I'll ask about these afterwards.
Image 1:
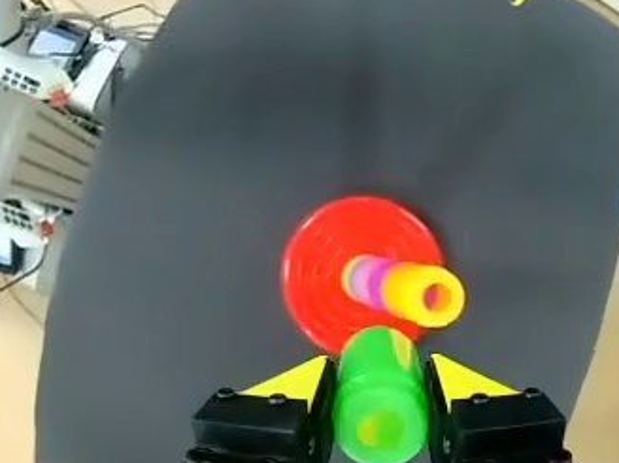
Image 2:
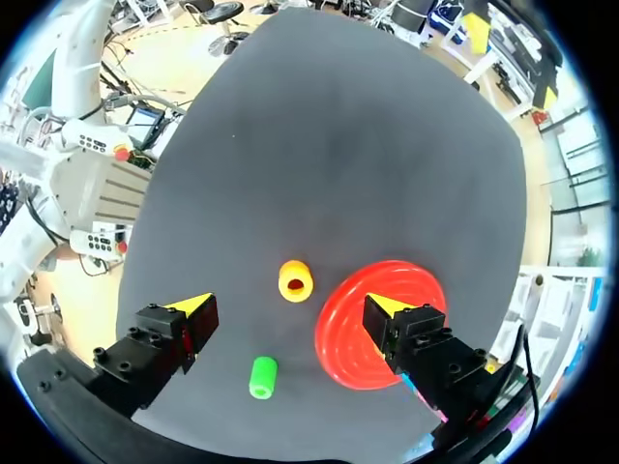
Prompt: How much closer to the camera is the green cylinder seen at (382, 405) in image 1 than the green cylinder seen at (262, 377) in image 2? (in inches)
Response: 2.9 in

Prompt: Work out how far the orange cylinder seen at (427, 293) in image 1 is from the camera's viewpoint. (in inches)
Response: 7.5 in

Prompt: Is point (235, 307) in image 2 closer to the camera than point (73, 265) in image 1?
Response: yes

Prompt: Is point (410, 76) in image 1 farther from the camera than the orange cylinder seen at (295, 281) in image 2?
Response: yes

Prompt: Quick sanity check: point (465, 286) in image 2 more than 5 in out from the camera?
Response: yes

